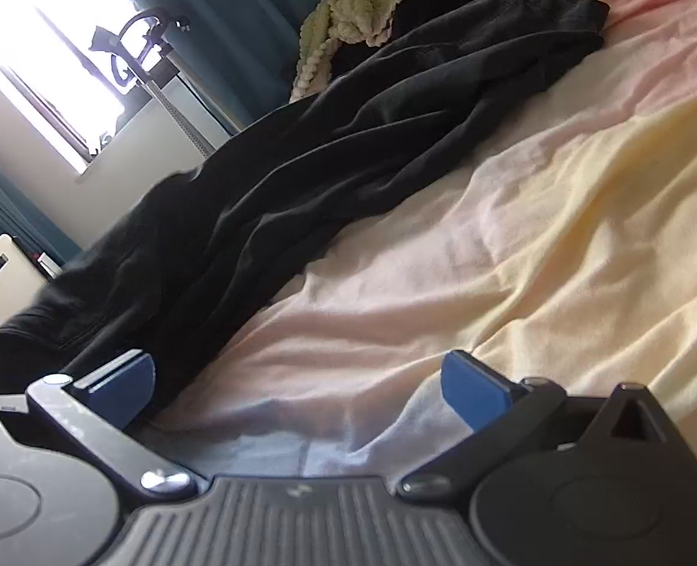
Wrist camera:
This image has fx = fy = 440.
(1) How far away does pixel (515, 13) sit from the point where this was shot in cm?
Solution: 40.8 cm
(2) how about pixel (314, 443), is it farther than 44 cm from the camera
Answer yes or no.
Solution: No
(3) Depth reading at pixel (540, 245) in cm?
Solution: 24.3 cm
(4) From where this photo was taken, how far away is pixel (190, 324) in cm?
Solution: 37.9 cm
(5) Depth comparison between pixel (360, 334) and pixel (514, 34): which is farther?
Solution: Pixel (514, 34)
